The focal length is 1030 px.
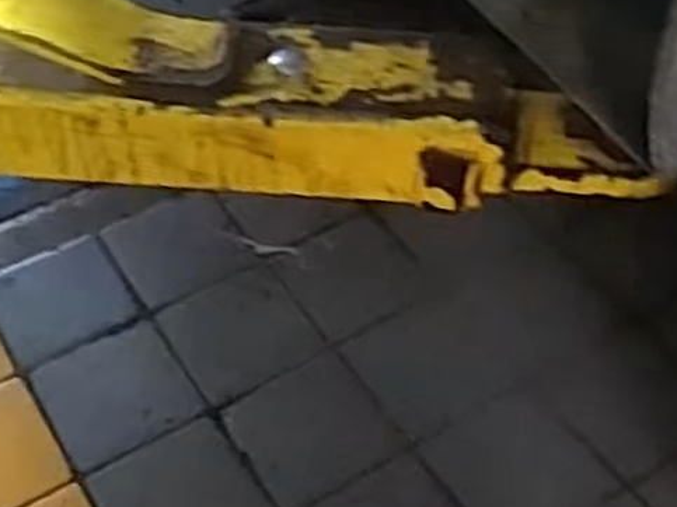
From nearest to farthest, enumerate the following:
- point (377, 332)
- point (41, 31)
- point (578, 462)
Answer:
1. point (41, 31)
2. point (578, 462)
3. point (377, 332)

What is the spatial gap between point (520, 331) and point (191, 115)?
0.58 metres

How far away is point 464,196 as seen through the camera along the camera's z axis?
72.2 cm

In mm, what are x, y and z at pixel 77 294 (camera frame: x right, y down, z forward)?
(-310, 49, 1225)

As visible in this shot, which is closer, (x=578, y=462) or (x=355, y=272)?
(x=578, y=462)

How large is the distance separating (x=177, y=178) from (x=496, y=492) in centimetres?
52.0

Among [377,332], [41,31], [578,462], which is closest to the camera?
[41,31]

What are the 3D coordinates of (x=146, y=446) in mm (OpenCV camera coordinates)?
(-205, 206, 1096)

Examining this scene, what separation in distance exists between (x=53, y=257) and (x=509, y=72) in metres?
0.71

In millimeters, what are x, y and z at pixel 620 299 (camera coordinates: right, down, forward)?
(307, 50, 1129)

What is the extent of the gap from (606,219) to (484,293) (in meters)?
0.16

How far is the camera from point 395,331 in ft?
3.88

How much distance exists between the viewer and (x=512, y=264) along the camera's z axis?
1188 millimetres

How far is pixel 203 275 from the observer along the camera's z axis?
1253 millimetres

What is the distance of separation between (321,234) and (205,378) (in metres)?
0.24

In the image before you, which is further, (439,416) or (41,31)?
(439,416)

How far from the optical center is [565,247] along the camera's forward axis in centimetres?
116.8

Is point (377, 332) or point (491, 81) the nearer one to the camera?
point (491, 81)

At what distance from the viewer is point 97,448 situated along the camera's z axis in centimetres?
109.1

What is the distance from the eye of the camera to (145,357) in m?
1.18

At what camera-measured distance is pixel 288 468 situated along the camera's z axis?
1075mm

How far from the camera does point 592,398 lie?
3.598 feet

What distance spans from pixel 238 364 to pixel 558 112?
0.56m
